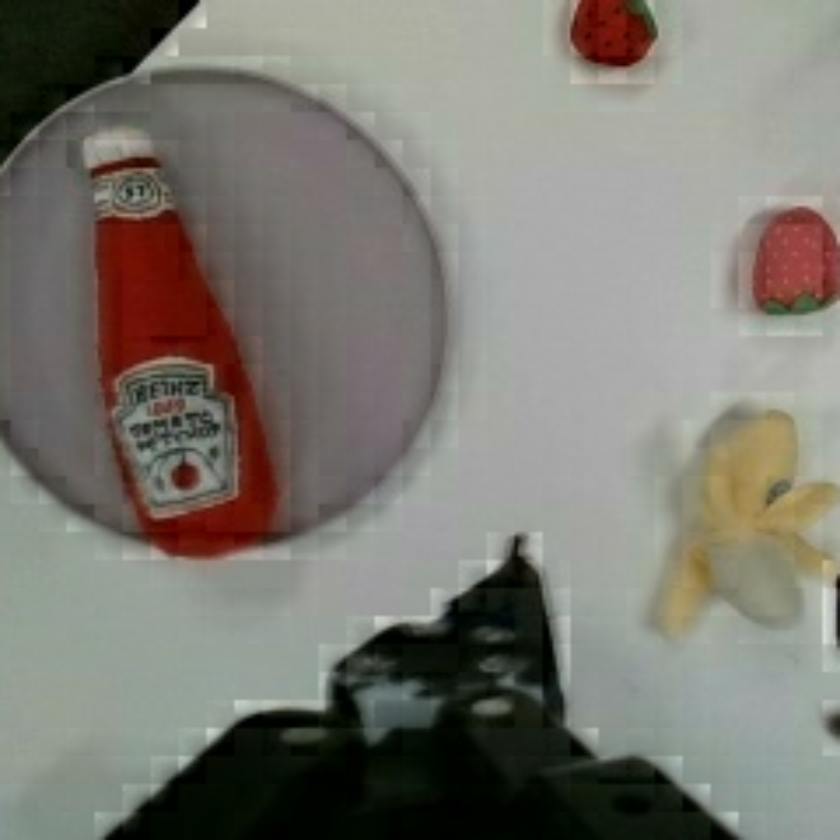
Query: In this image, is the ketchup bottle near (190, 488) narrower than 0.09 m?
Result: Yes.
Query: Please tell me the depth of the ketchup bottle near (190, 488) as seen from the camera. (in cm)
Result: Approx. 53.0 cm.
